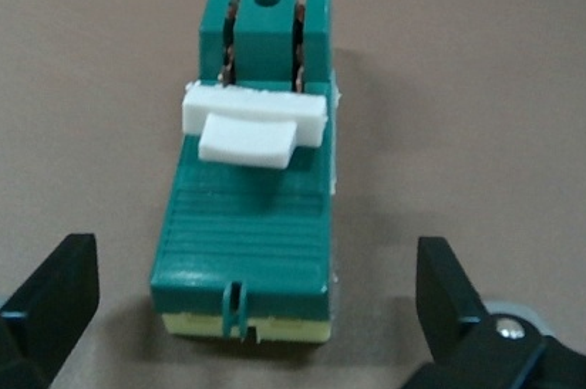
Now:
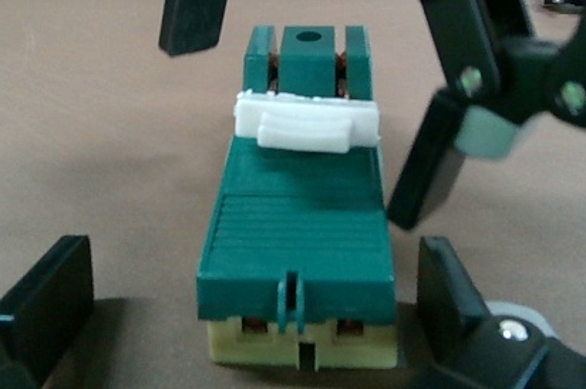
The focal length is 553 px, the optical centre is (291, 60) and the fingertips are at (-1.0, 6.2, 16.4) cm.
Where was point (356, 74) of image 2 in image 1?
[312, 51]
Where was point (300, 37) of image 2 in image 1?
[259, 0]
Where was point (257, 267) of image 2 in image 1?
[205, 275]
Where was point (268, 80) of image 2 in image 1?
[224, 51]
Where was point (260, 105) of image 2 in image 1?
[206, 105]
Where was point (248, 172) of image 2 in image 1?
[201, 163]
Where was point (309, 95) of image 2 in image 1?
[258, 88]
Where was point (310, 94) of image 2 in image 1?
[260, 83]
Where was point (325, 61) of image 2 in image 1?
[281, 34]
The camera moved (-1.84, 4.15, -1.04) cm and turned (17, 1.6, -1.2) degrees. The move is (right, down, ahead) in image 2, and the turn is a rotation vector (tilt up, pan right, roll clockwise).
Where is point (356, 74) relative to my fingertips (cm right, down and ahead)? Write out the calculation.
In image 1: (312, 51)
Lens distortion: small
With the camera's turn undone = (312, 51) rotated by (-17, -1.6, 1.2) degrees = (295, 220)
Shift in y = 220 − 74 = 146 px
Pixels from centre = 220 − 60 = 160 px
Depth = (focal length × move down − pixels from centre × move ahead) ÷ shift = (553 × 4.15 − 160 × (-1.04)) ÷ 146 = (2294.95 − (-166.4)) ÷ 146 = 2461.35 ÷ 146 = 16.9 cm
Right of the camera = (x − centre x) × depth ÷ focal length = (356 − 291) × 16.9 ÷ 553 = 2.0 cm
Down from the camera = (y − centre y) × depth ÷ focal length = (74 − 60) × 16.9 ÷ 553 = 0.4 cm
Offset = (right, down, depth) − fingertips = (2.0, 0.4, 16.9) − (-1.0, 6.2, 16.4) = (3.0, -5.8, 0.5) cm
Would the fingertips close on that exact spot? no
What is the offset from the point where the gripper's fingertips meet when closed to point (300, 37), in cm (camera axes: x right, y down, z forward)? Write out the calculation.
In image 1: (259, 0)
Lens distortion: small
With the camera's turn undone = (259, 0) rotated by (-17, -1.6, 1.2) degrees = (242, 165)
Shift in y = 165 − 37 = 128 px
Pixels from centre = 165 − 60 = 105 px
Depth = (focal length × move down − pixels from centre × move ahead) ÷ shift = (553 × 4.15 − 105 × (-1.04)) ÷ 128 = (2294.95 − (-109.2)) ÷ 128 = 2404.15 ÷ 128 = 18.8 cm
Right of the camera = (x − centre x) × depth ÷ focal length = (300 − 291) × 18.8 ÷ 553 = 0.3 cm
Down from the camera = (y − centre y) × depth ÷ focal length = (37 − 60) × 18.8 ÷ 553 = -0.8 cm
Offset = (right, down, depth) − fingertips = (0.3, -0.8, 18.8) − (-1.0, 6.2, 16.4) = (1.3, -7.0, 2.4) cm
Would the fingertips close on that exact spot? no
